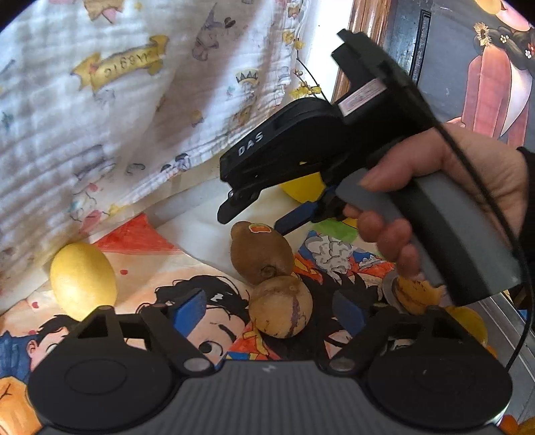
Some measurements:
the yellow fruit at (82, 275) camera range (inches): 5
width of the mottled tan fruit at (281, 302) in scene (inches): 2
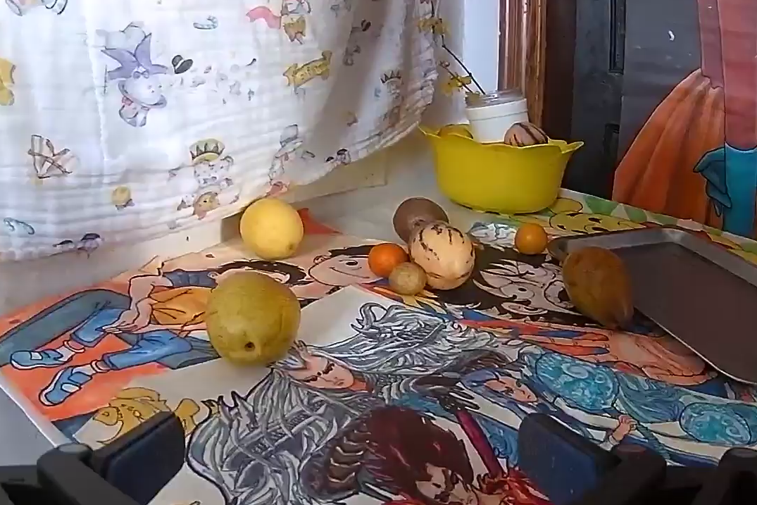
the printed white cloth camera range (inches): 11
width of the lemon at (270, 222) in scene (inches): 2
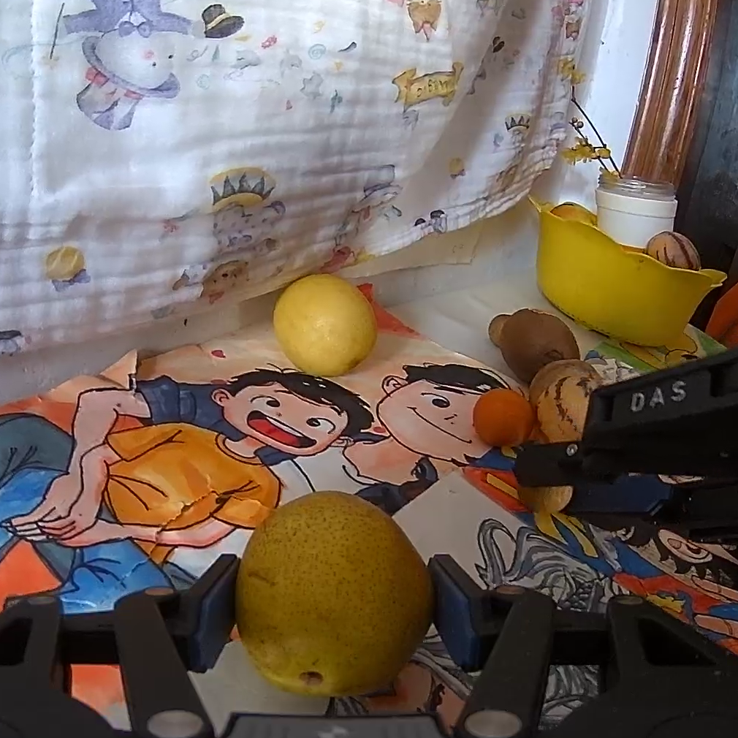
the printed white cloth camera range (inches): 5
